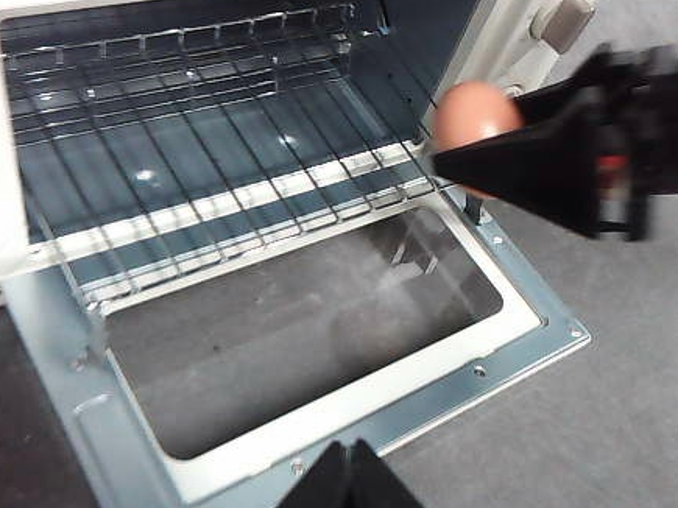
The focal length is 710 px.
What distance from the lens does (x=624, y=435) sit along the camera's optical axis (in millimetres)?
446

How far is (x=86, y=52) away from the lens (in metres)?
0.477

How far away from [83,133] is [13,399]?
0.174 m

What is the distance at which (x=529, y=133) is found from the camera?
31.5cm

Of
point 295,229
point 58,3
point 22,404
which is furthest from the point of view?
point 295,229

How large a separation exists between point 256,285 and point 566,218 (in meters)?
0.196

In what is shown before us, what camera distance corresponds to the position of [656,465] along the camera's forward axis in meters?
0.439

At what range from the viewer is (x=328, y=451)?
0.113 metres

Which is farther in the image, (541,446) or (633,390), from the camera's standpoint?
(633,390)

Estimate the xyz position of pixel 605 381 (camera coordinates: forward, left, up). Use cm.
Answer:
(46.8, -17.8, -8.5)

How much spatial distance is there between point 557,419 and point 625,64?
0.739 feet

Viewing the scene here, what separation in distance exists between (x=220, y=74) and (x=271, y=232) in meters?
0.155

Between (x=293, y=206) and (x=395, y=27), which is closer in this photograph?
(x=293, y=206)

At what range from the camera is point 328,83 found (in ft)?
1.753

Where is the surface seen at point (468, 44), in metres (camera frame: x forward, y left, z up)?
(0.414, -0.075, 0.121)

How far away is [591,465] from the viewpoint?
16.78 inches

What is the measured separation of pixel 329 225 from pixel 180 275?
0.319ft

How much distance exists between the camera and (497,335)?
419 mm

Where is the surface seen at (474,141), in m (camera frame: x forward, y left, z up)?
(0.339, -0.064, 0.054)

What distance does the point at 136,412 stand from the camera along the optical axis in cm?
32.6

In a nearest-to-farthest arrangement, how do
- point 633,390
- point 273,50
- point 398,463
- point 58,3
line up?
1. point 58,3
2. point 398,463
3. point 633,390
4. point 273,50

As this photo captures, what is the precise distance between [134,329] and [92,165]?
10.9 centimetres

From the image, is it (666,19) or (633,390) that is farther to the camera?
(666,19)
